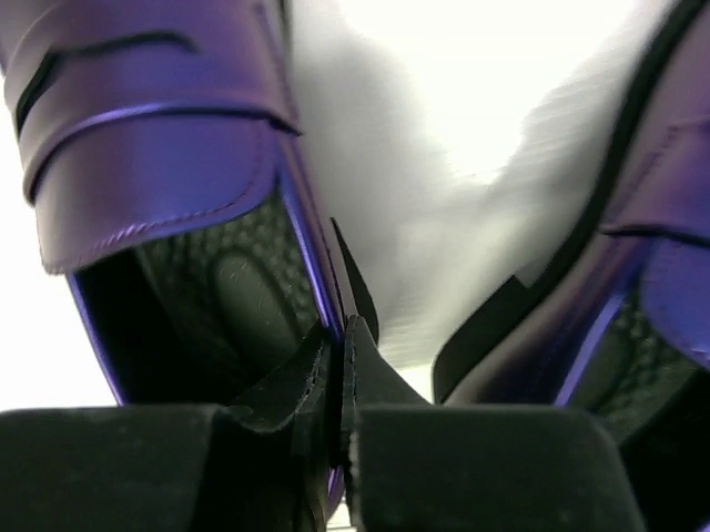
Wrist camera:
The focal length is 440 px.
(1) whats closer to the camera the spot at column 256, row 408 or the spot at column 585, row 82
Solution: spot at column 256, row 408
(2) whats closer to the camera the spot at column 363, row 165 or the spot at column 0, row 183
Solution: spot at column 363, row 165
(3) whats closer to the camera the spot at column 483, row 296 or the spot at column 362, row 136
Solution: spot at column 362, row 136
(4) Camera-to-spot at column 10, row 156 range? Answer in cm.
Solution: 20.3
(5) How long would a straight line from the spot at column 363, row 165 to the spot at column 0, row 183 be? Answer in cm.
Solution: 17.9
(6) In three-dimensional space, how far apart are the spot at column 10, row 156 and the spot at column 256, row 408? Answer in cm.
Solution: 20.8
